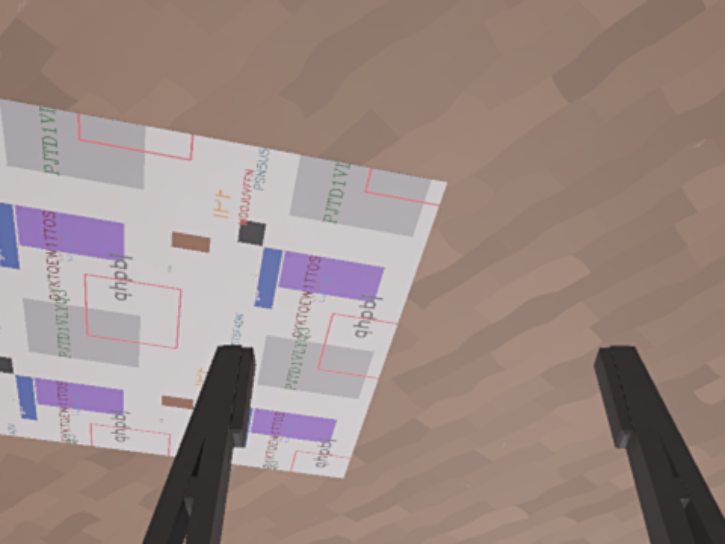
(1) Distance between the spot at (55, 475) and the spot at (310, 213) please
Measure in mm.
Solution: about 244 mm
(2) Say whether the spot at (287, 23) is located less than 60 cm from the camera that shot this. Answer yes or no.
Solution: yes
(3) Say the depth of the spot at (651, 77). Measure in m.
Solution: about 0.268 m
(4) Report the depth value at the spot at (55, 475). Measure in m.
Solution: about 0.439 m
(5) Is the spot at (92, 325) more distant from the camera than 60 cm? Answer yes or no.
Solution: no
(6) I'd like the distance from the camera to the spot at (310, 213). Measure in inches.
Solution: about 12.2 in
